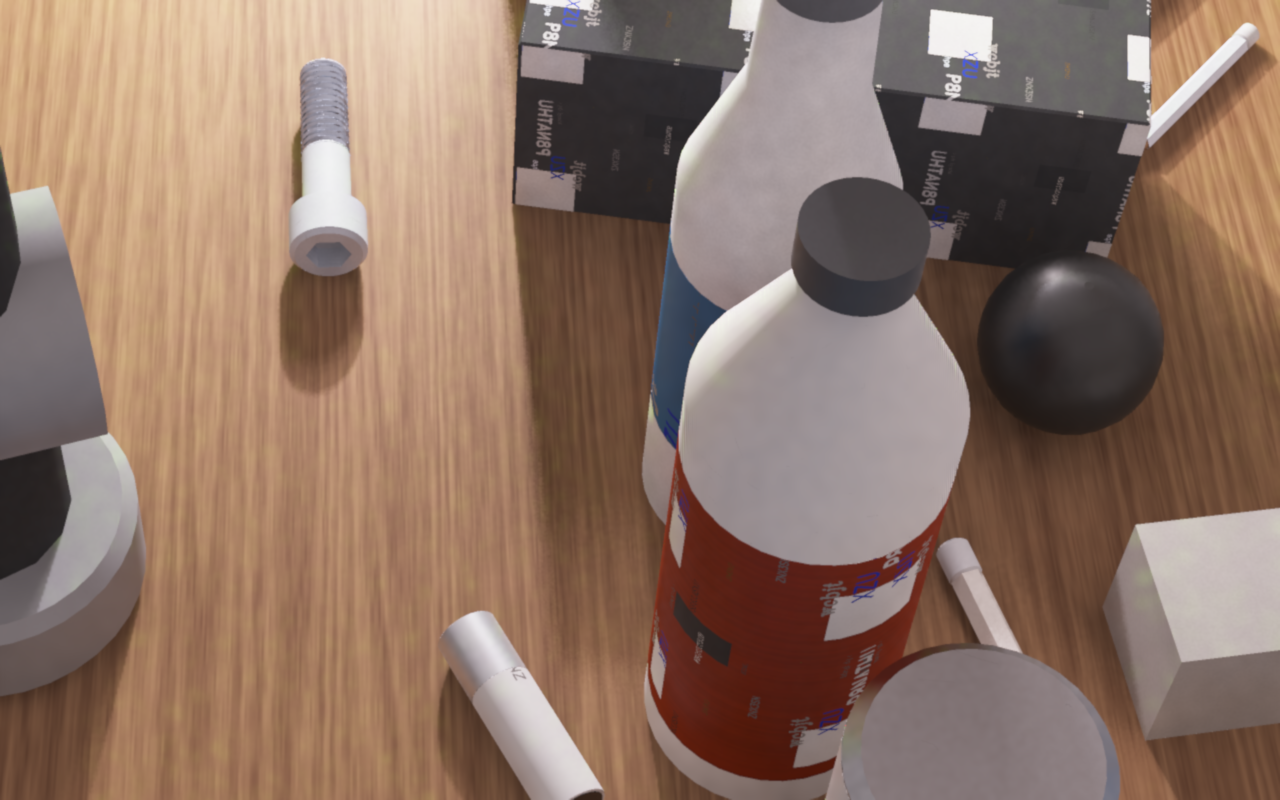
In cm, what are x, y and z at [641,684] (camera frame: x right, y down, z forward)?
(0.0, 8.2, 75.8)

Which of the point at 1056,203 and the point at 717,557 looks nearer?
the point at 717,557

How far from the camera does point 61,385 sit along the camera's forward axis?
2.150 feet

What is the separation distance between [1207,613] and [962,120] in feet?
0.566

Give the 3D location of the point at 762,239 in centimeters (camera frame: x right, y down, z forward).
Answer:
(3.1, -4.1, 67.0)

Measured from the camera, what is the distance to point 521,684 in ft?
2.412

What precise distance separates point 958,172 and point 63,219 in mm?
287

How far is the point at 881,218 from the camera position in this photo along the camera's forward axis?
58.7 cm

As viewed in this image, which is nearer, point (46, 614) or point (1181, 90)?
point (46, 614)

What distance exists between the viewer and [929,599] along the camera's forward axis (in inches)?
30.76

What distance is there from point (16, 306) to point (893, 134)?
0.290 m

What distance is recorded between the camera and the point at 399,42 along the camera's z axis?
0.898 meters

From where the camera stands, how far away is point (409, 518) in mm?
786

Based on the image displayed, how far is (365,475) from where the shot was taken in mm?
794

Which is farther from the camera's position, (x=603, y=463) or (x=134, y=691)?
(x=603, y=463)

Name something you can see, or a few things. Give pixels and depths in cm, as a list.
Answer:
- box (950, 82): 79.9 cm
- battery (516, 711): 73.0 cm

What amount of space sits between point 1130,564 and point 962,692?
149mm

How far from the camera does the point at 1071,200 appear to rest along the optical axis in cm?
82.7
